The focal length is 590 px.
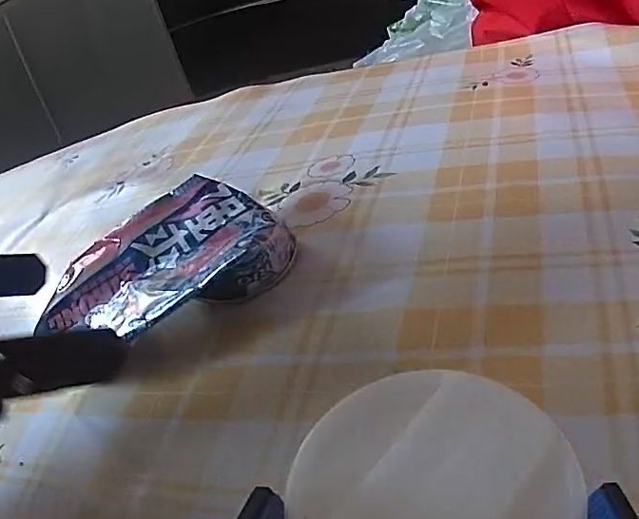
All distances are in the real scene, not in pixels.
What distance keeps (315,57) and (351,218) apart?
1.765 metres

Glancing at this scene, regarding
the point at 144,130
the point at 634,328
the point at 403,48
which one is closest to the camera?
the point at 634,328

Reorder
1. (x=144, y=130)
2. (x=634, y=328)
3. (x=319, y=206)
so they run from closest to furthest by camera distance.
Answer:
(x=634, y=328)
(x=319, y=206)
(x=144, y=130)

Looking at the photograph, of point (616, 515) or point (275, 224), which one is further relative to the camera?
point (275, 224)

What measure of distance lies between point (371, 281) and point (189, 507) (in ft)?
0.355

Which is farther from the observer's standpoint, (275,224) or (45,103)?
(45,103)

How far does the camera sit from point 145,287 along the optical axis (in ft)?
0.775

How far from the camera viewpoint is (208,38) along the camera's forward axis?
76.01 inches

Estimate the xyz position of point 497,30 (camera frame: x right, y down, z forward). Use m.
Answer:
(0.136, -0.192, 0.441)

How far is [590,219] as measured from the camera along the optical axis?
0.217 meters

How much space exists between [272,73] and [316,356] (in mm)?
1907

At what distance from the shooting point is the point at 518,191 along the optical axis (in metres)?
0.247

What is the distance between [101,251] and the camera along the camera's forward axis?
0.876 feet

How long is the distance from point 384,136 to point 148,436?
213 mm

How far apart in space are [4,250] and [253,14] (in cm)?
164.8

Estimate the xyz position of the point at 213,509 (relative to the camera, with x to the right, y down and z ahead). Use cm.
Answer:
(-3.4, 7.4, 16.4)

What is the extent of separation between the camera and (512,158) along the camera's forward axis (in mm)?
272

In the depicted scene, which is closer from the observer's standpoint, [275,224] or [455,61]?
[275,224]

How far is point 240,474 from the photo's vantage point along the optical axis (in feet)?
0.564

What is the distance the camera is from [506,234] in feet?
0.739

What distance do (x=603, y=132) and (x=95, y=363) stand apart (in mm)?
253

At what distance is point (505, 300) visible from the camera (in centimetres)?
19.5

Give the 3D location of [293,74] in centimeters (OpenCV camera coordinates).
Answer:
(-10.8, -63.9, 196.4)
